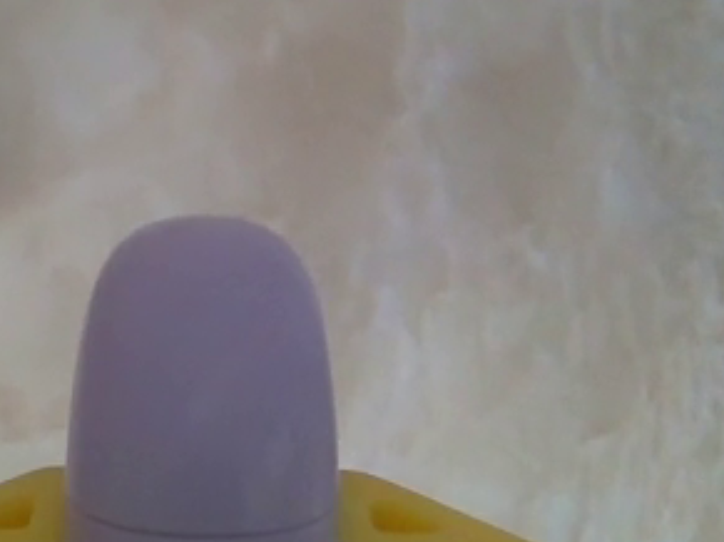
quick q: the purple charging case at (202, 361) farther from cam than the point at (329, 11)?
no
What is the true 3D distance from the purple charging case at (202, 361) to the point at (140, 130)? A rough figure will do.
98mm
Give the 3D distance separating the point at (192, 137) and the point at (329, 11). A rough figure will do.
48mm
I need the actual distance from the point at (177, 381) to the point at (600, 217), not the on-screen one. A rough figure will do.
241mm
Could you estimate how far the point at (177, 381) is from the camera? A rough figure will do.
68mm
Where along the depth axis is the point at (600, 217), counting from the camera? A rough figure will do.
295mm
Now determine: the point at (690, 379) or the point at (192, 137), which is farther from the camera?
the point at (690, 379)
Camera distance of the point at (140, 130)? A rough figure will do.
160mm
